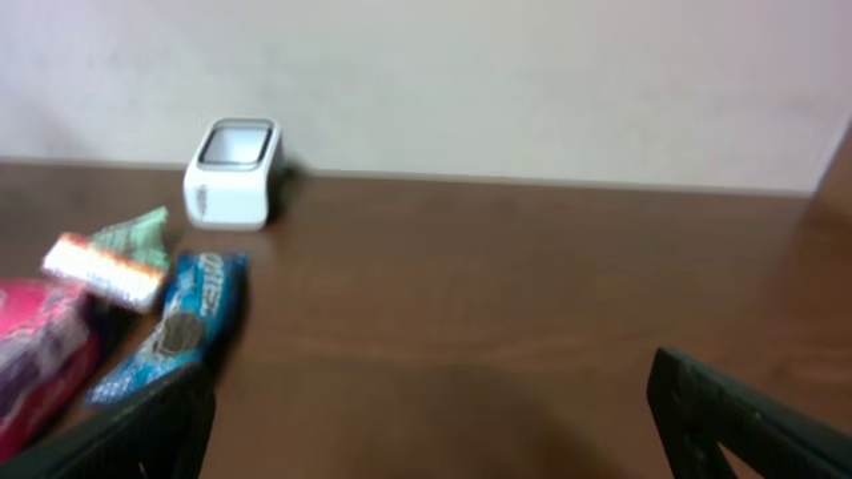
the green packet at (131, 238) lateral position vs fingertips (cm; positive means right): -26.4
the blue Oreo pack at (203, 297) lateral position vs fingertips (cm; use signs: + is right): -15.8
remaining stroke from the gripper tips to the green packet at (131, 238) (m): 0.277
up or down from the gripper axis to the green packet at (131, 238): down
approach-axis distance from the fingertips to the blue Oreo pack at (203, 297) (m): 0.190
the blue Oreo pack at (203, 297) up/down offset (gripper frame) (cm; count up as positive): -9.6
